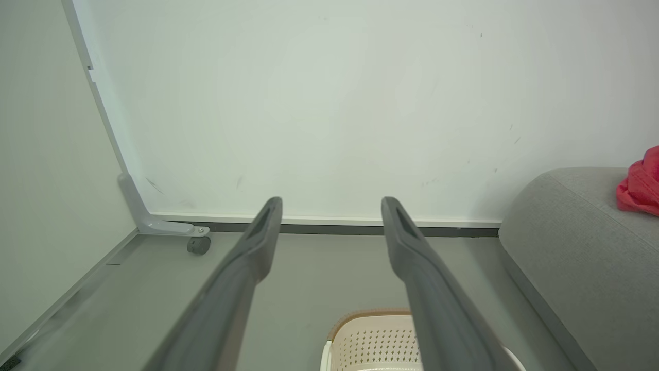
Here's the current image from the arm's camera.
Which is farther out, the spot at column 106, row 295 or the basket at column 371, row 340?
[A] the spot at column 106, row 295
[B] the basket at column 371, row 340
[A]
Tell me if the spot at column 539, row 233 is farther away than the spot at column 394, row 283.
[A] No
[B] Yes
[A]
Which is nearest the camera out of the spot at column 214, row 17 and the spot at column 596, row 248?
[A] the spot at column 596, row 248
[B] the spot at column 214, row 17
[A]
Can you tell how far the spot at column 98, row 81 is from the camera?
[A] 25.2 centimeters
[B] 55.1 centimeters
[B]
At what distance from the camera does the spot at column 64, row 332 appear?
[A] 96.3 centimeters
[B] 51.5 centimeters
[B]
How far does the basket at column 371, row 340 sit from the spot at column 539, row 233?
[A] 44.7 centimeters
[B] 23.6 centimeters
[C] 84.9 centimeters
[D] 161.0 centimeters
[A]
